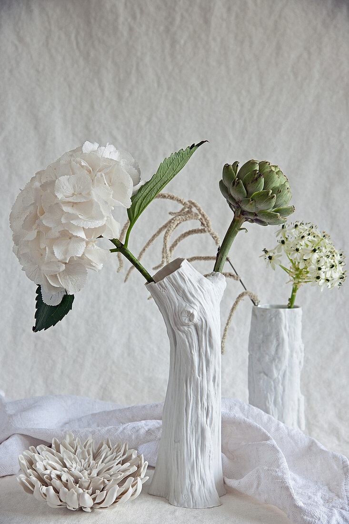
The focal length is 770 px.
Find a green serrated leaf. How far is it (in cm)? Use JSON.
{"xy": [160, 181], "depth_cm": 91.6}
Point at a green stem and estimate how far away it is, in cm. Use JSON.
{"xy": [227, 243], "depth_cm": 96.5}
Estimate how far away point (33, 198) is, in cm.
85.7
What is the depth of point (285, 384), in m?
1.188
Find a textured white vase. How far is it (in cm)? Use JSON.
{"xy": [191, 386], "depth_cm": 93.0}
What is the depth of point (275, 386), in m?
1.188
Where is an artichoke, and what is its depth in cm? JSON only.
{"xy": [257, 192], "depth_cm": 91.4}
